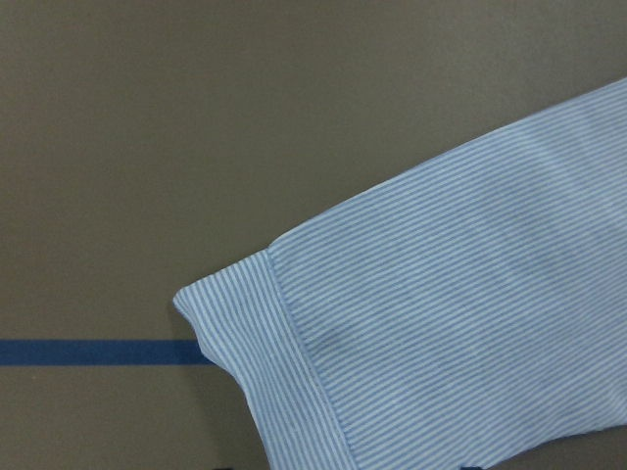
1. What depth would a depth sensor at the camera report for the spot at column 606, row 62?
[A] 23.1 cm
[B] 32.5 cm
[C] 16.3 cm
A
2. Estimate depth: the spot at column 396, row 111.
[A] 21.0 cm
[B] 9.9 cm
A
3. What is the distance between the camera and the spot at column 473, row 52?
[A] 36.4 cm
[B] 21.9 cm
B
4. The spot at column 363, row 223 closer than 40 cm to the lens?
[A] Yes
[B] No
A
